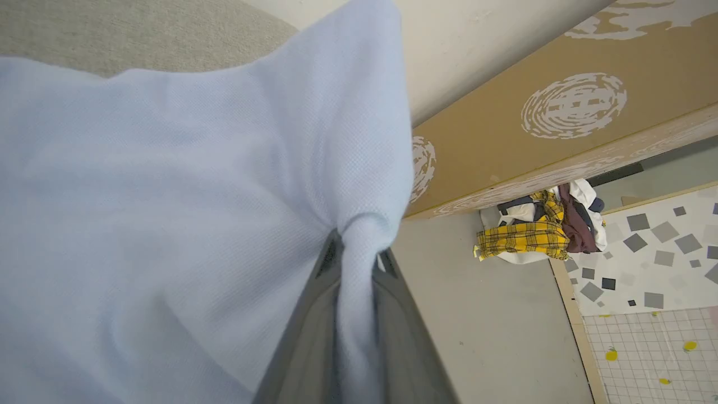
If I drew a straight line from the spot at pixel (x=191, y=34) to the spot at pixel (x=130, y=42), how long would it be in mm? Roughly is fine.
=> My estimate is 52 millimeters.
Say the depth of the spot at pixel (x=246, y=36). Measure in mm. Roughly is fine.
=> Close to 278 millimeters.
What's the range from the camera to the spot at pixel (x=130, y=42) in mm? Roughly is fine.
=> Close to 197 millimeters.
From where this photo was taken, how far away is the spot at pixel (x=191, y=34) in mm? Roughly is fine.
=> Close to 235 millimeters.
